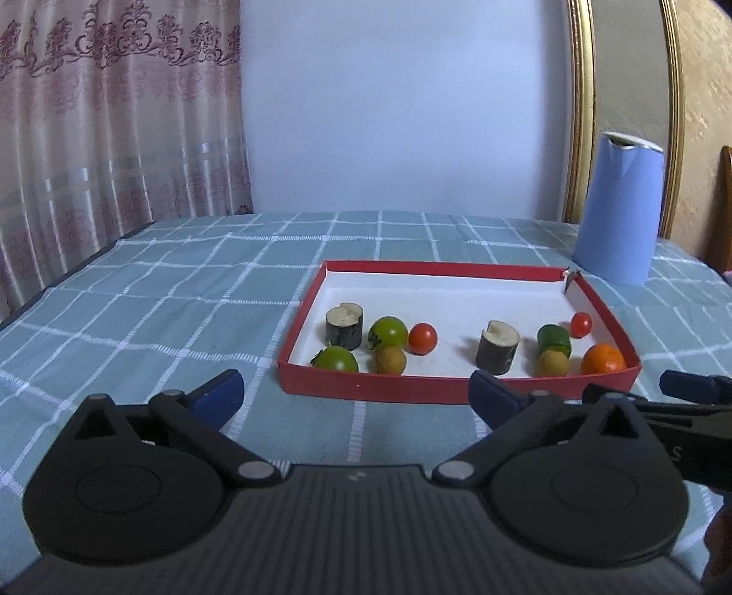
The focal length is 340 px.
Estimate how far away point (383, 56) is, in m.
0.960
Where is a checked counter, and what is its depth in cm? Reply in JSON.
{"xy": [161, 310], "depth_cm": 37.4}
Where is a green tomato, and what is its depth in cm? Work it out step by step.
Location: (336, 359)
Opposite edges: (316, 356), (356, 360)
Apparent size = √((356 − 316)² + (360 − 356)²) = 40 px
Real size ≈ 3.1 cm
Distance from the camera = focal length × real size / apparent size = 340 × 3.1 / 40 = 26.4 cm
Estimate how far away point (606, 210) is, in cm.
41.2
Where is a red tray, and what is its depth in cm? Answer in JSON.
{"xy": [457, 392], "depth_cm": 23.9}
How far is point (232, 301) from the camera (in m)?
0.392
